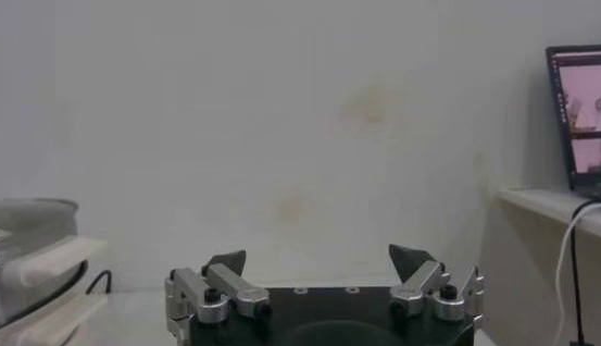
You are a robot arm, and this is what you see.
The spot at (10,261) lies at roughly 31 centimetres from the camera.
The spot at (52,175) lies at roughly 65 centimetres from the camera.
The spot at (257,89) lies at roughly 66 centimetres from the camera.
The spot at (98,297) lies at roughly 39 centimetres from the camera.
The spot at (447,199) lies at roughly 70 centimetres from the camera.
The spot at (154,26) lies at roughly 63 centimetres from the camera.
